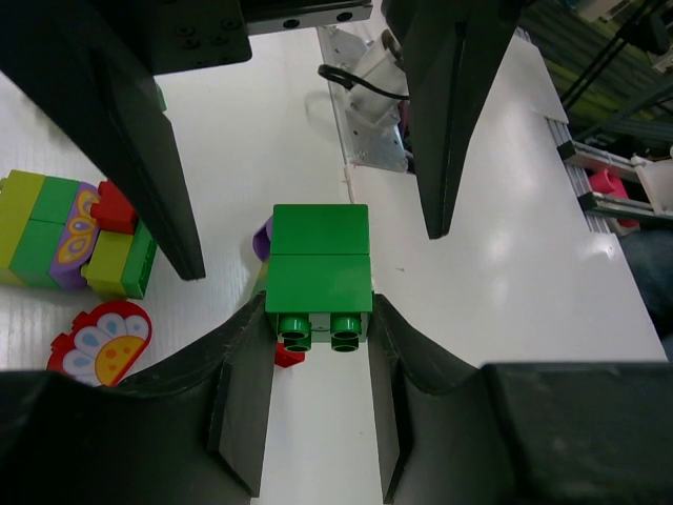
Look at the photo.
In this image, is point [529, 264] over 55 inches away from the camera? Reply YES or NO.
NO
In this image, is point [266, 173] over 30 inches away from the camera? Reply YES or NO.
NO
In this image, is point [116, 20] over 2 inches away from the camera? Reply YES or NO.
YES
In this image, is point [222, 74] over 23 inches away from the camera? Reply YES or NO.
NO
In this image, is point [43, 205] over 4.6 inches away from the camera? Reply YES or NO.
YES
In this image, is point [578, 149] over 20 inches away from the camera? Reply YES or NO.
YES
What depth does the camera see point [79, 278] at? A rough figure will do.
Approximately 10 inches
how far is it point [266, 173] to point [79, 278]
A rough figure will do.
Approximately 7 inches
